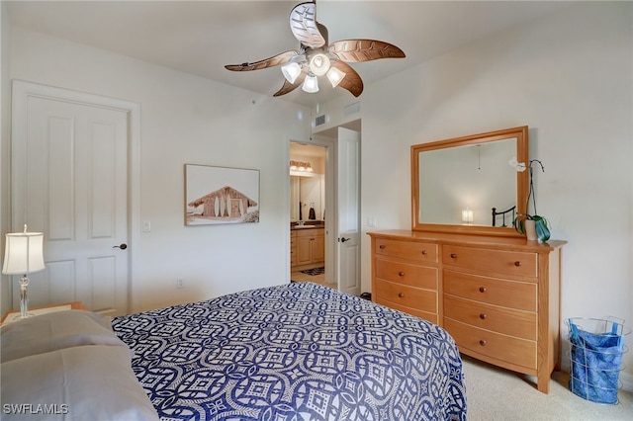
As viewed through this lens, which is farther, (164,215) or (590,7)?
(164,215)

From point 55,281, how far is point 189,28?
253cm

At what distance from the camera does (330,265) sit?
467 cm

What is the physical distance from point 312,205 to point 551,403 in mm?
5483

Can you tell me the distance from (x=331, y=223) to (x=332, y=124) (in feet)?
5.09

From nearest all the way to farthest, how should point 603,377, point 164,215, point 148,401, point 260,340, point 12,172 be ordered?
point 148,401 < point 260,340 < point 603,377 < point 12,172 < point 164,215

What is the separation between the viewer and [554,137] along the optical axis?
2.20 meters

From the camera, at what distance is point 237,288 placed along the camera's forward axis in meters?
3.62

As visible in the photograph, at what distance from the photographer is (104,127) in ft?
9.17

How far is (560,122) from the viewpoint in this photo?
2166 mm

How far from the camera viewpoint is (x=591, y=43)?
6.70 feet

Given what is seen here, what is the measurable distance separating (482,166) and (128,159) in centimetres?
344

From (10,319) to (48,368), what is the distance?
1620mm

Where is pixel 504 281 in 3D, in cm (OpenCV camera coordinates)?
(135, 51, 203)

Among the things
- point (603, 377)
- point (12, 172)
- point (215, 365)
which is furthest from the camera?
point (12, 172)

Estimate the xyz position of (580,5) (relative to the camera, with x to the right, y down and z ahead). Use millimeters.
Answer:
(1923, -1497, 2070)

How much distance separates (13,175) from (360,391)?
3.14m

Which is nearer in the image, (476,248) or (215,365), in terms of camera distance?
(215,365)

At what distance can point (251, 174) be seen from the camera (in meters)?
3.72

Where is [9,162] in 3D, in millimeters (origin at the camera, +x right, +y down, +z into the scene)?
(-2532, -396, 2340)

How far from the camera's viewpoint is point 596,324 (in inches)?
80.5

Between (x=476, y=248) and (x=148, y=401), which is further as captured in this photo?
(x=476, y=248)

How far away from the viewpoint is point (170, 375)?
3.32ft
